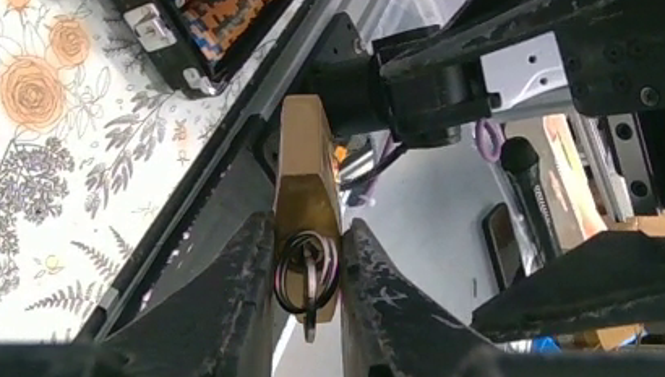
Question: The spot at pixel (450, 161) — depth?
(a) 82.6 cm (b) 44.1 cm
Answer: (a)

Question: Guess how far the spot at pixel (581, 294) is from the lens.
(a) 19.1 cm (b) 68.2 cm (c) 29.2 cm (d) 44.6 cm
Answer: (a)

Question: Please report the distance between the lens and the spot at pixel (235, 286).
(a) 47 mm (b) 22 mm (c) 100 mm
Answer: (c)

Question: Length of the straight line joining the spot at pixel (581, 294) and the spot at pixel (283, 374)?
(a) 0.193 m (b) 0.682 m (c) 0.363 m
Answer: (c)

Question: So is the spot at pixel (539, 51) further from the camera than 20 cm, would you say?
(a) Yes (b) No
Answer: (a)

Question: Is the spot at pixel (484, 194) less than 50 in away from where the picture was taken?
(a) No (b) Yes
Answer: (b)

